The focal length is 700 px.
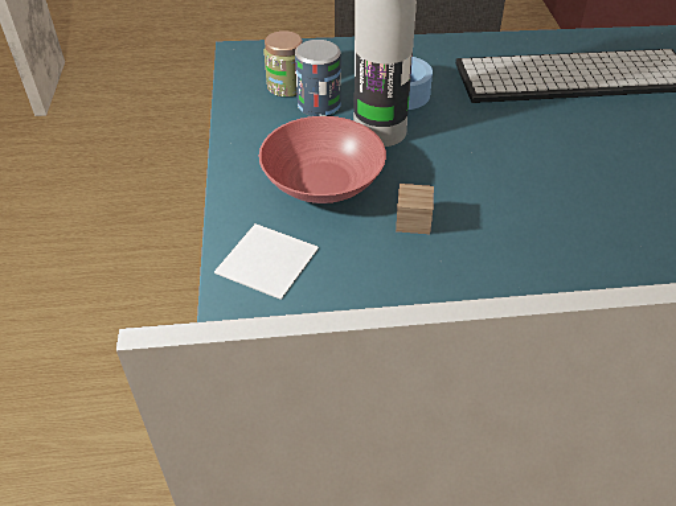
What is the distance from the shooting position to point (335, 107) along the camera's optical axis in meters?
1.18

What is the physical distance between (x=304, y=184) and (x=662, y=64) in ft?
2.41

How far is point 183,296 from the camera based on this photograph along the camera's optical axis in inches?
78.98

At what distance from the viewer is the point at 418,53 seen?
4.359 ft

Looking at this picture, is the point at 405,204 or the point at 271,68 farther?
the point at 271,68

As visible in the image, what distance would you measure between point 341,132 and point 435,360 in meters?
0.58

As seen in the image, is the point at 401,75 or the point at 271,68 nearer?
the point at 401,75

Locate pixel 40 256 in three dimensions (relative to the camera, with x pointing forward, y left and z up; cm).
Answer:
(211.5, 86.5, -0.9)

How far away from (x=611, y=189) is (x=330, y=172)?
43.5 centimetres

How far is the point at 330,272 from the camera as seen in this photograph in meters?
0.95

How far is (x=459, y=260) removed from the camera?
959mm

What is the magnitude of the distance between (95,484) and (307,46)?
3.616 ft

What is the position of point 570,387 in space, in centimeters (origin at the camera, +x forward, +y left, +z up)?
(65.2, -21.7, -12.6)

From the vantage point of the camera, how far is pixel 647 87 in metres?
1.23

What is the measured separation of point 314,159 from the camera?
3.613 feet

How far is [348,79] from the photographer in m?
1.26
